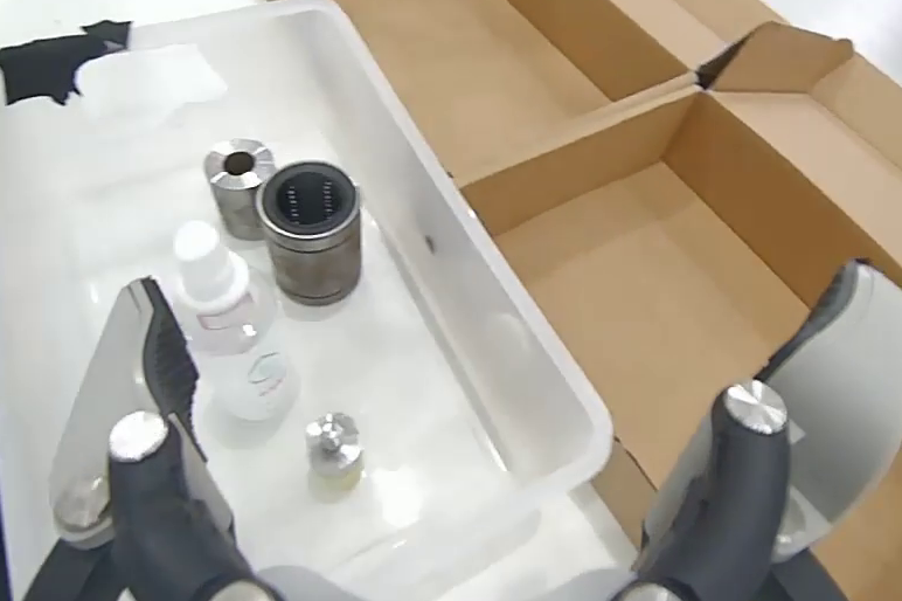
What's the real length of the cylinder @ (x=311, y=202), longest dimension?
8.0 cm
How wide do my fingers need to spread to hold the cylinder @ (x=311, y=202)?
4.7 cm
